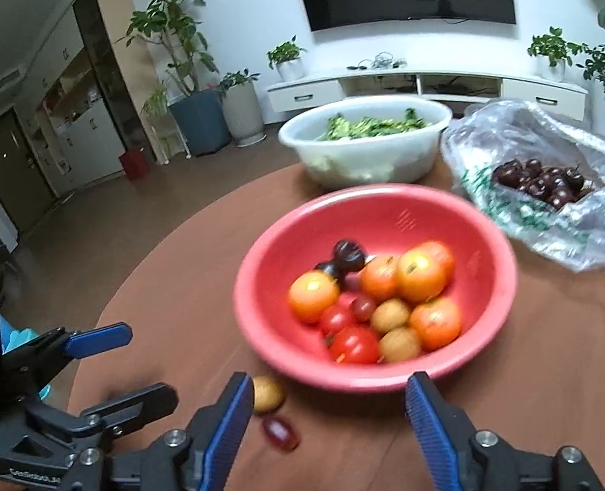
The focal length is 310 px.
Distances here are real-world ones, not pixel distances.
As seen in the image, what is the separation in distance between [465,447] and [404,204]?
0.227m

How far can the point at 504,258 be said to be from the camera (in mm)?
171

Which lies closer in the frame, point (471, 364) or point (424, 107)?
point (471, 364)

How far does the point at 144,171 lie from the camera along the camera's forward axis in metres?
2.762

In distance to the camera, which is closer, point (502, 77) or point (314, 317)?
point (314, 317)

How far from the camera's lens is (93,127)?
2.825 meters

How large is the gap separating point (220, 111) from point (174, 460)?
255.0 centimetres

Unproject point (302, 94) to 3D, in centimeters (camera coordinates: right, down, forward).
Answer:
(-1.8, -101.0, 190.7)

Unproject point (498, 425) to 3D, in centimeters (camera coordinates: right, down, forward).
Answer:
(11.9, 10.5, 13.8)

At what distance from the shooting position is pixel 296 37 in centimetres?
188.9

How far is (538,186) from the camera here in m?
0.254

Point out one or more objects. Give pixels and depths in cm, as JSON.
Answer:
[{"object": "red bowl", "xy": [272, 261], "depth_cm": 24.9}, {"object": "tan fruit", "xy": [269, 394], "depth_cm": 18.4}]

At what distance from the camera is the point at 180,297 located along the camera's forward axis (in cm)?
32.0

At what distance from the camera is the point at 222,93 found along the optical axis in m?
2.034

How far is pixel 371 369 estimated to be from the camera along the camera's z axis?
13.9 centimetres

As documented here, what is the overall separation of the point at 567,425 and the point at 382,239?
0.218 metres

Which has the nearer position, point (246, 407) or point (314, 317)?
point (246, 407)

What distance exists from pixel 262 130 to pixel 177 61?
38.30 inches
